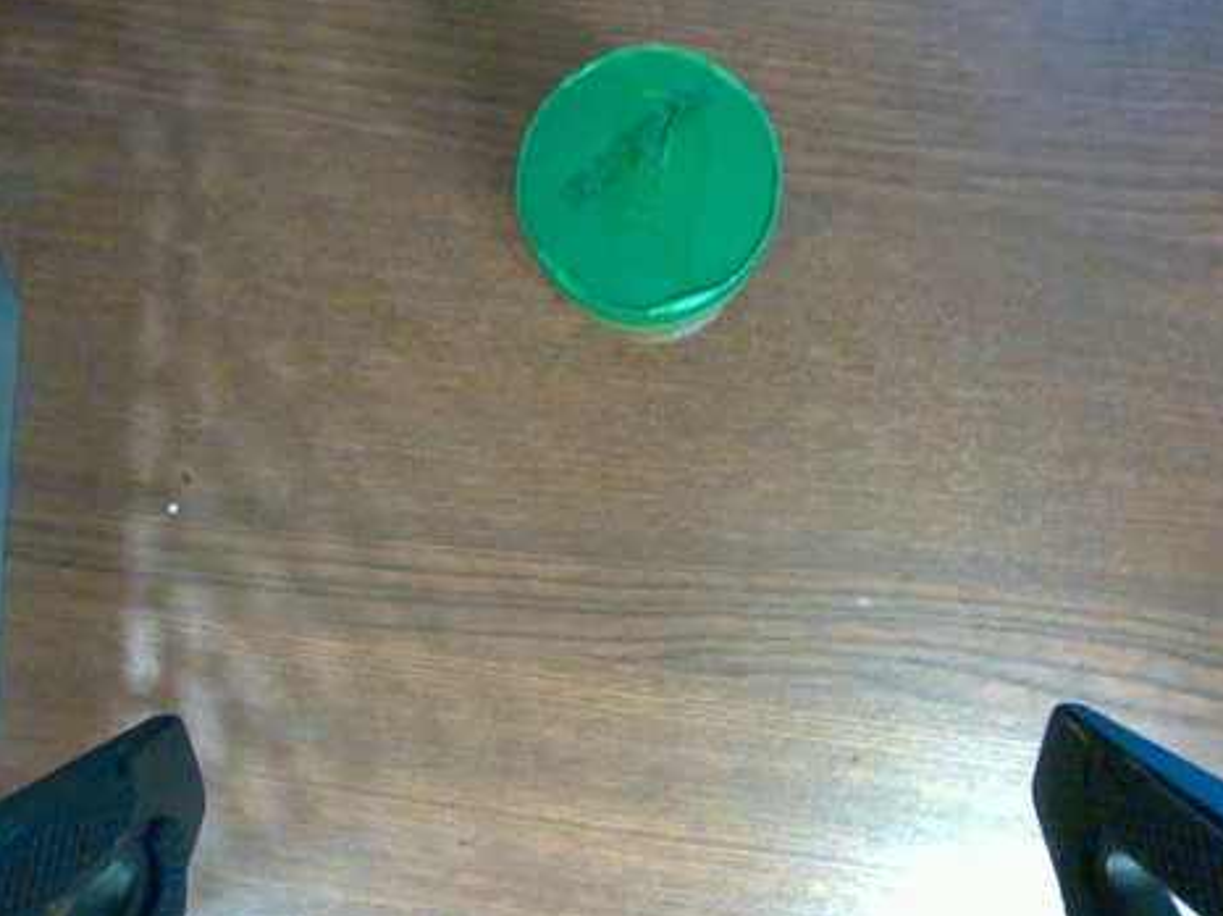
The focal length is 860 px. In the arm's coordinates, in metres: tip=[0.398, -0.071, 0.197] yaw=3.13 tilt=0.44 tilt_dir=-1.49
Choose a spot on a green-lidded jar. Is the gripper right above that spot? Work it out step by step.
Green-lidded jar: pixel (649, 169)
Spot straight below the gripper: (644, 545)
Offset right in the image ≈ 0.002 m
Offset up in the image ≈ 0.103 m
Image right, in the arm's axes = (cos(yaw), sin(yaw)) = (cos(3.13), sin(3.13)) = (-1.000, 0.012)
Image up, in the arm's axes = (-sin(yaw), cos(yaw)) = (-0.012, -1.000)
Move = offset right · image right + offset up · image up = 0.002 · (-1.000, 0.012) + 0.103 · (-0.012, -1.000) = (-0.003, -0.103) m
New position = tip + move = (0.398, -0.071) + (-0.003, -0.103) = (0.395, -0.174) m
Distance to move = √((-0.003)² + (-0.103)²) = 0.103 m
Lined up (within 0.02 m)? 0.103 ≥ 0.02, so no
